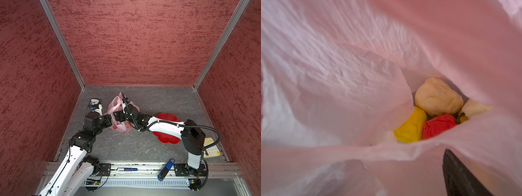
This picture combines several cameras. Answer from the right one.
what's the forward distance to the red strawberry near (x=438, y=126) from the fingertips along the gripper's axis
Answer in cm. Roughly is fine. Leave out the unit.
=> 10
L/R offset to the red strawberry near (x=438, y=126) from the tips? Answer in cm. Roughly is fine.
=> right 7
